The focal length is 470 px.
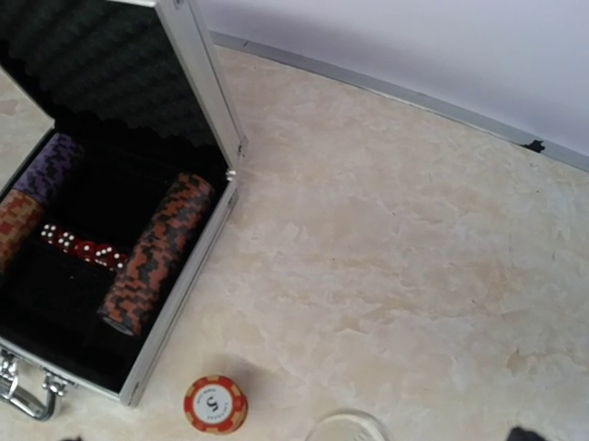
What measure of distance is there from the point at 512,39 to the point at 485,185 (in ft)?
0.488

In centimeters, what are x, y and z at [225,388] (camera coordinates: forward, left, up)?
(30.8, 4.4, -11.4)

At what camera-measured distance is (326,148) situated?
46.4 centimetres

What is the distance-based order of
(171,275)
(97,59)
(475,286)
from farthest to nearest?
(475,286)
(171,275)
(97,59)

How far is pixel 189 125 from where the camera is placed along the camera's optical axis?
37.7 centimetres

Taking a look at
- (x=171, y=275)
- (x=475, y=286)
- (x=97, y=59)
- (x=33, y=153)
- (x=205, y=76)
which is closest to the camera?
(x=205, y=76)

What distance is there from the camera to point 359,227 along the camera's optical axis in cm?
41.6

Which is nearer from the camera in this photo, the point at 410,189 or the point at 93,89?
the point at 93,89

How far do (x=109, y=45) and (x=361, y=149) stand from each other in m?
0.263

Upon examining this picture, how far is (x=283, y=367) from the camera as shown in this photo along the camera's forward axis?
350 millimetres

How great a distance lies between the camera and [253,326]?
367mm

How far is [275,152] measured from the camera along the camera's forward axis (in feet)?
1.509

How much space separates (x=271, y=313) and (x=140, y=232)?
130 mm

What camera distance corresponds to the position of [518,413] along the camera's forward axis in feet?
1.076

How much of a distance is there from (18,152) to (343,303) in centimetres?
37.3

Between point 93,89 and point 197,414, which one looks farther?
point 93,89

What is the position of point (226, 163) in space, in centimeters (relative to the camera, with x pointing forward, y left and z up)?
(40.2, 5.4, 4.9)

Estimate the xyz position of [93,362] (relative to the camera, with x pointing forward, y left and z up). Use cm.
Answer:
(31.9, 14.3, -10.3)

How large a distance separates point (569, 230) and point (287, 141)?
293mm

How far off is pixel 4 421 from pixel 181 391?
0.147 meters

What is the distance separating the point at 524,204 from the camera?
1.416 ft

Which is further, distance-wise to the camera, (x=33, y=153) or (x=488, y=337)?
(x=33, y=153)

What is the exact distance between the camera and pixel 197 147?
1.323 ft
